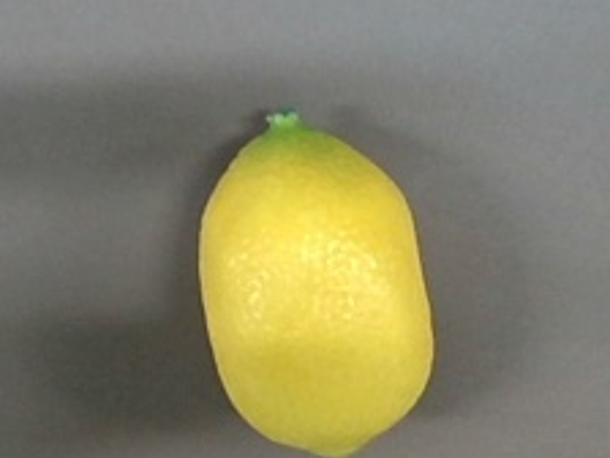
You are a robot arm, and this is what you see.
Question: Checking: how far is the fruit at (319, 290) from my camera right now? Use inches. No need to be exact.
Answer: 10 in.

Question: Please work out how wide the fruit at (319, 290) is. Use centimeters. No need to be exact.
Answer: 6 cm.

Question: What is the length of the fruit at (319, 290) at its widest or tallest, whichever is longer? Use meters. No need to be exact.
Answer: 0.09 m.

